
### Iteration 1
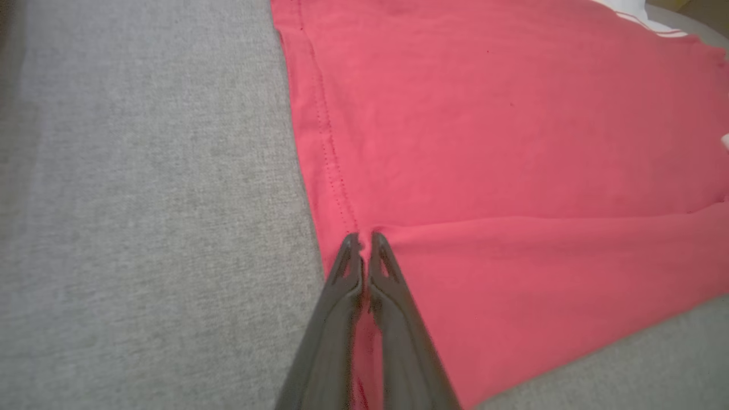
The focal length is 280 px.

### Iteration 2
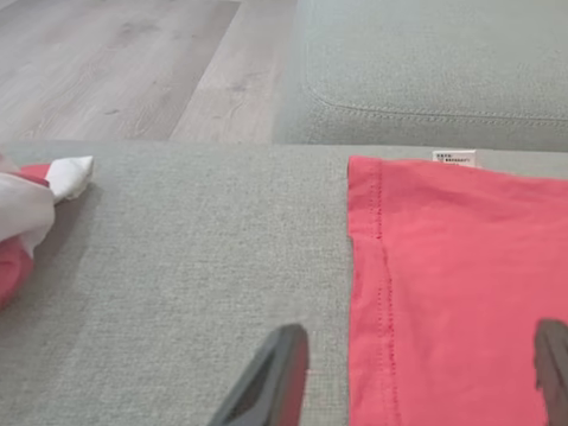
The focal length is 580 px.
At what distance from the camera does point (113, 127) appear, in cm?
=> approx. 135.3 cm
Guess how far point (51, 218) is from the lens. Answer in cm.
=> approx. 25.2 cm
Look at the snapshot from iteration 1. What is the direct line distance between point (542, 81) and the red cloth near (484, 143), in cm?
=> approx. 7.9 cm
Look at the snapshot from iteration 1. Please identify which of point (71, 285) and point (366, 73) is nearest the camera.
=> point (71, 285)
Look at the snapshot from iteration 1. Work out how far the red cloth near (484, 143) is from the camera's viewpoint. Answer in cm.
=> approx. 15.0 cm
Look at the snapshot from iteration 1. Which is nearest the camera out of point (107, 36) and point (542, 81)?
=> point (107, 36)
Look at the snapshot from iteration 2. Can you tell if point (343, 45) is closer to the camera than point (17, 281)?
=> no
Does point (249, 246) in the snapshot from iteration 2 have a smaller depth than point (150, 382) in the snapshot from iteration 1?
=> no
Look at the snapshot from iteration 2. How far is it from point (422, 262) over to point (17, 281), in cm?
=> approx. 16.3 cm
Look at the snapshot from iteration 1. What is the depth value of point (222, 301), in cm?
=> approx. 10.1 cm
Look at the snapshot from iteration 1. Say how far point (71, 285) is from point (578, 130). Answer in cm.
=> approx. 26.2 cm
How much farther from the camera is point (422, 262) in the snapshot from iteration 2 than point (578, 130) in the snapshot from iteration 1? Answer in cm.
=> 9.1 cm
